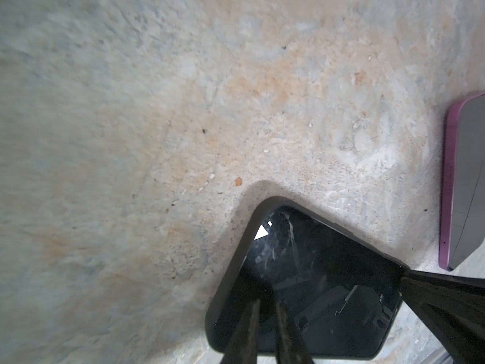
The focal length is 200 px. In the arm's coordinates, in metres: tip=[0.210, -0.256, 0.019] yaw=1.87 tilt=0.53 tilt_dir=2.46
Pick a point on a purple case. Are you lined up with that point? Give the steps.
Purple case: at (470, 176)
Going straight down, the gripper lands at: (258, 301)
Offset right in the image ≈ 0.196 m
Offset up in the image ≈ 0.049 m
Image right, in the arm's axes = (cos(yaw), sin(yaw)) = (cos(1.87), sin(1.87)) = (-0.295, 0.956)
Image up, in the arm's axes = (-sin(yaw), cos(yaw)) = (-0.956, -0.295)
Move = offset right × image right + offset up × image up = 0.196 × (-0.295, 0.956) + 0.049 × (-0.956, -0.295) = (-0.105, 0.173) m
Goal = tip + move = (0.210, -0.256) + (-0.105, 0.173) = (0.105, -0.083) m
Length of the move = √((-0.105)² + 0.173²) = 0.202 m
Lined up (within 0.02 m)? 0.202 ≥ 0.02, so no
